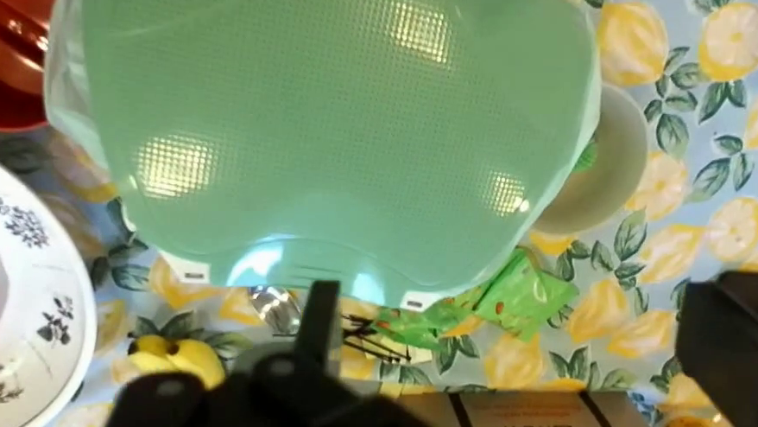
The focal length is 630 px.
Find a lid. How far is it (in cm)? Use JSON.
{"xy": [343, 64], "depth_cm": 32.3}
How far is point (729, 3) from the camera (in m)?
0.60
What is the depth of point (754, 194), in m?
0.70
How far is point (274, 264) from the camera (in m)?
0.37
